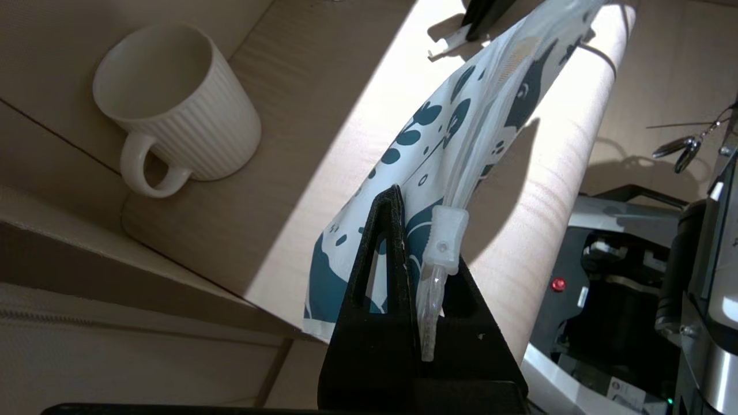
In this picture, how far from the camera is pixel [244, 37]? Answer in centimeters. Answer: 39.3
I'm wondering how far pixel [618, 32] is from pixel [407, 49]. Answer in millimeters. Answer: 201
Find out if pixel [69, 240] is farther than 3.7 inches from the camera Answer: Yes
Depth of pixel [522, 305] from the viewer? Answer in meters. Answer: 0.272
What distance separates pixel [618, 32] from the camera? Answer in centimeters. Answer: 35.2
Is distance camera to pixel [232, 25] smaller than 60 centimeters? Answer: Yes
